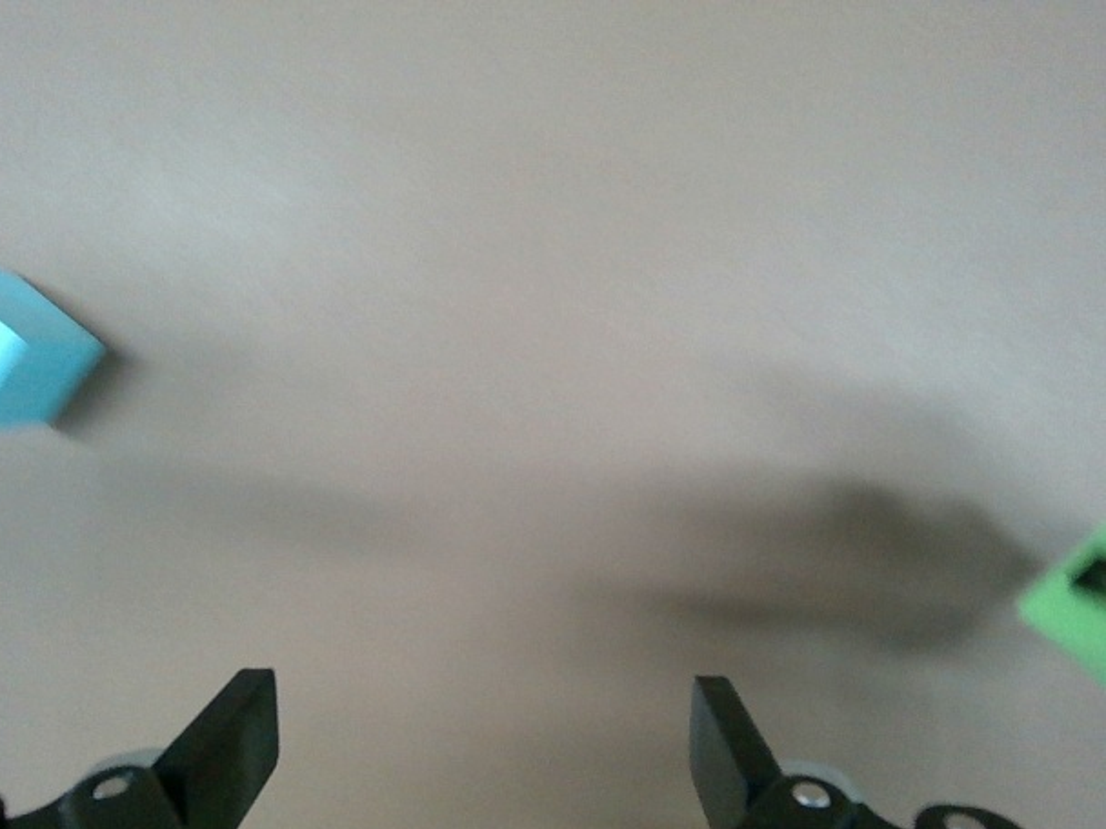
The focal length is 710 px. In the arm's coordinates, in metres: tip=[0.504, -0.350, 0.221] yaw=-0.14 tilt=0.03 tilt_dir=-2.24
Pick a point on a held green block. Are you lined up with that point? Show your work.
Held green block: at (1070, 604)
Going straight down, the gripper lands at: (518, 508)
Offset right in the picture ~ 0.206 m
Offset up in the picture ~ -0.010 m
Picture right, in the arm's axes = (cos(yaw), sin(yaw)) = (cos(-0.14), sin(-0.14)) = (0.990, -0.140)
Picture up, in the arm's axes = (-sin(yaw), cos(yaw)) = (0.140, 0.990)
Move = offset right * picture right + offset up * picture up = 0.206 * (0.990, -0.140) + (-0.010) * (0.140, 0.990) = (0.203, -0.039) m
Target = tip + move = (0.504, -0.350) + (0.203, -0.039) = (0.707, -0.389) m
Distance to move = sqrt(0.203**2 + (-0.039)**2) = 0.207 m
Lined up (within 0.02 m)? 0.207 >= 0.02, so no
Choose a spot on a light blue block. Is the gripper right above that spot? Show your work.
Light blue block: at (6, 355)
Going straight down, the gripper lands at: (518, 508)
Offset right in the picture ~ -0.238 m
Offset up in the picture ~ 0.089 m
Picture right, in the arm's axes = (cos(yaw), sin(yaw)) = (cos(-0.14), sin(-0.14)) = (0.990, -0.140)
Picture up, in the arm's axes = (-sin(yaw), cos(yaw)) = (0.140, 0.990)
Move = offset right * picture right + offset up * picture up = -0.238 * (0.990, -0.140) + 0.089 * (0.140, 0.990) = (-0.223, 0.121) m
Target = tip + move = (0.504, -0.350) + (-0.223, 0.121) = (0.281, -0.229) m
Distance to move = sqrt((-0.223)**2 + 0.121**2) = 0.254 m
Lined up (within 0.02 m)? 0.254 >= 0.02, so no
